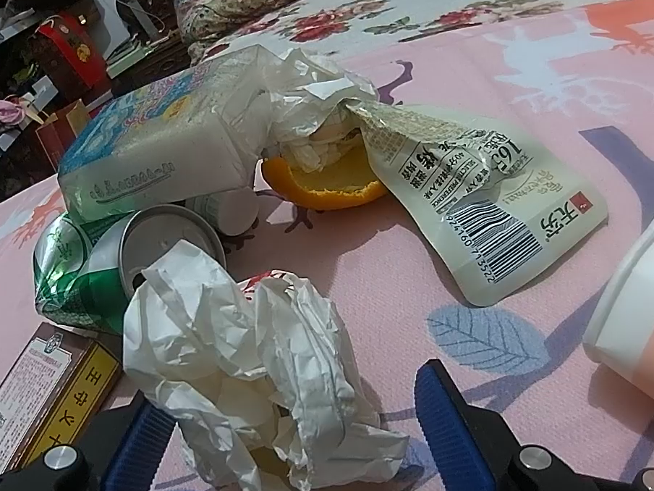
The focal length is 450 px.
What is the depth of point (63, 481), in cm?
6.7
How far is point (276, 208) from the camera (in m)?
0.246
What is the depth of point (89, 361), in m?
0.181
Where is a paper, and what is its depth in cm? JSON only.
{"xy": [253, 365], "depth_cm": 10.1}
